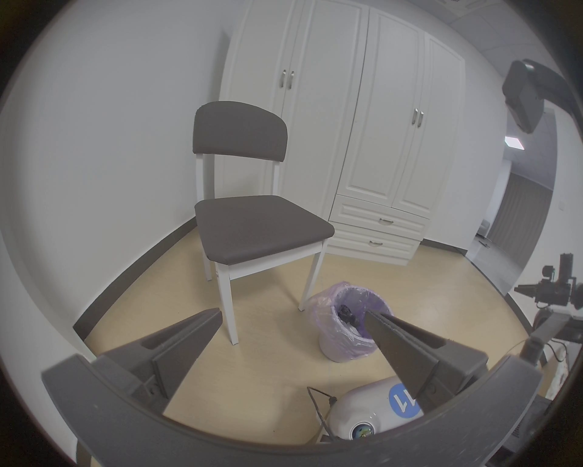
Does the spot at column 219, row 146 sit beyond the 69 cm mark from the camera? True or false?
false

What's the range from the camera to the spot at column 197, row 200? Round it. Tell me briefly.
I'd estimate 53 cm.

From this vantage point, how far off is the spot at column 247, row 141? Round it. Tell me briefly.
That's 54 cm.

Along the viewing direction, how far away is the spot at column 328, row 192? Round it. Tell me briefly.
Roughly 94 cm from the viewpoint.

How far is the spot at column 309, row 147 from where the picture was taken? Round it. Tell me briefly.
It's 83 cm away.

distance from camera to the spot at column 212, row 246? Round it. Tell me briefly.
The camera is 30 cm from the spot at column 212, row 246.

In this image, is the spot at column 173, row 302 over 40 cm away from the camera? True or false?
true

